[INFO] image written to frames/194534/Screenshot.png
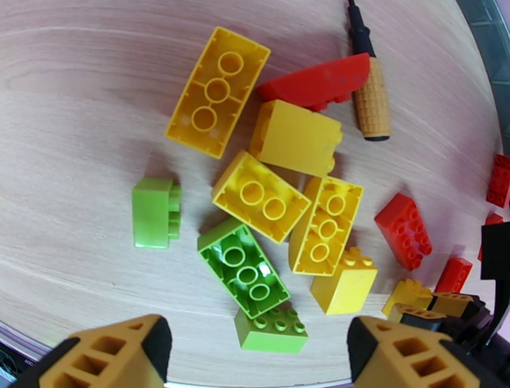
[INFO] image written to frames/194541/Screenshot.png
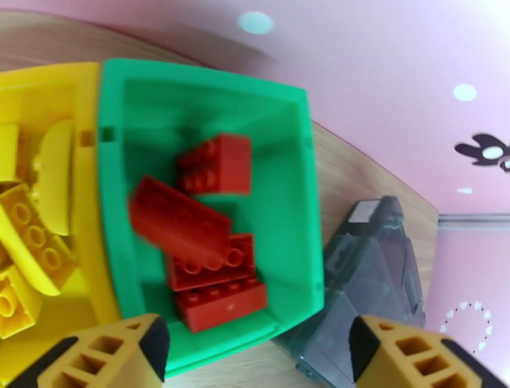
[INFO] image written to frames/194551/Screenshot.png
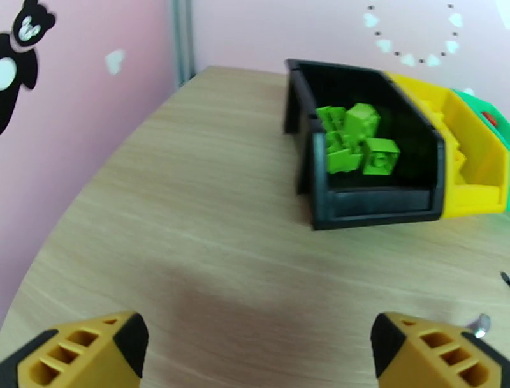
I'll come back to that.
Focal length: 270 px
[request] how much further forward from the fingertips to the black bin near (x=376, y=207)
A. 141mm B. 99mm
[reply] B
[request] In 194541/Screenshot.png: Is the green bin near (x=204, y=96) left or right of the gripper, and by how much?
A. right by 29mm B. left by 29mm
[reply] B
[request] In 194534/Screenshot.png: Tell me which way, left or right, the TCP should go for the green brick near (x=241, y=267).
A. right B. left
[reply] B
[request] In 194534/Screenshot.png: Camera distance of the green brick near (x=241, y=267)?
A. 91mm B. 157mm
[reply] B
